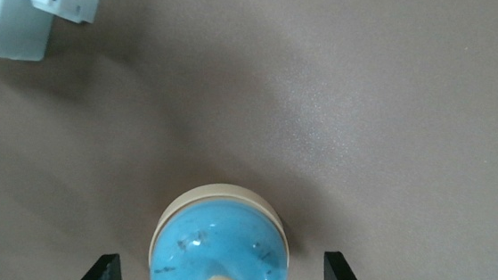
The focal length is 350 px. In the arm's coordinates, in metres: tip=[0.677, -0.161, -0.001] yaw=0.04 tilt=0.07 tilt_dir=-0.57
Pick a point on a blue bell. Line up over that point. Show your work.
Blue bell: pixel (220, 273)
Spot straight below the gripper: (222, 258)
Offset right in the picture ≈ 0.000 m
Offset up in the picture ≈ 0.014 m, ignoring height (the point only appears below the landing spot because of the viewpoint)
Picture right, in the arm's axes = (cos(yaw), sin(yaw)) = (cos(0.04), sin(0.04)) = (0.999, 0.040)
Picture up, in the arm's axes = (-sin(yaw), cos(yaw)) = (-0.040, 0.999)
Move = offset right × picture right + offset up × picture up = 0.000 × (0.999, 0.040) + 0.014 × (-0.040, 0.999) = (-0.001, 0.014) m
Goal = tip + move = (0.677, -0.161) + (-0.001, 0.014) = (0.676, -0.147) m
Length of the move = √((-0.001)² + 0.014²) = 0.014 m
Lined up to begin with (within 0.02 m)? 0.014 < 0.02, so yes
